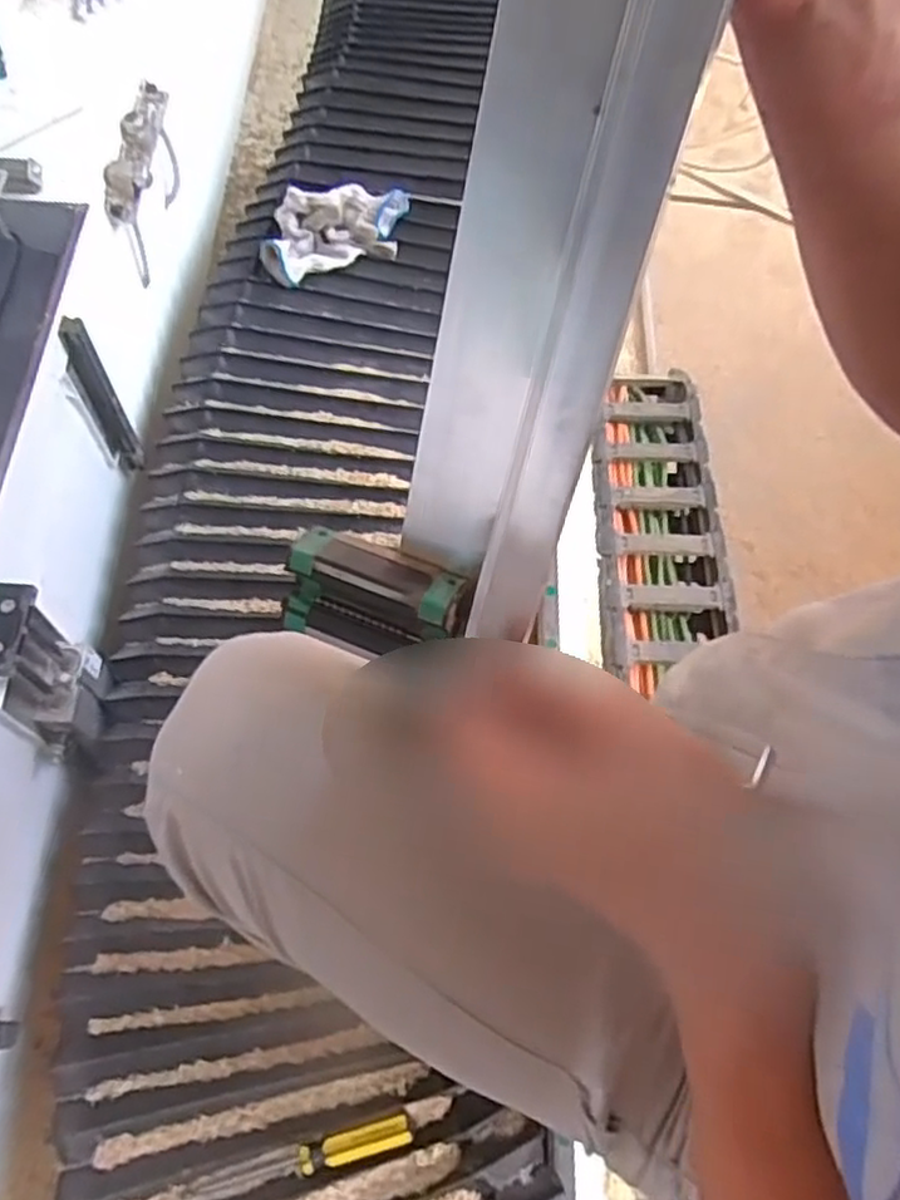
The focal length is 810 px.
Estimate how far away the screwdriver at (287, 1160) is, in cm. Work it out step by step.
Edge pixels: (183, 1199), (414, 1126)
Actual size across the view ~ 16.9 cm
Apparent size = sqrt((414 - 183)**2 + (1199 - 1126)**2) = 242 px
Depth = focal length * actual size / apparent size = 810 * 16.9 / 242 = 56.6 cm
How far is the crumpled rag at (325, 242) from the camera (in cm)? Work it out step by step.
Edge pixels: (259, 249), (396, 248)
Actual size across the view ~ 16.1 cm
Apparent size = sqrt((396 - 259)**2 + (249 - 248)**2) = 137 px
Depth = focal length * actual size / apparent size = 810 * 16.1 / 137 = 95.2 cm
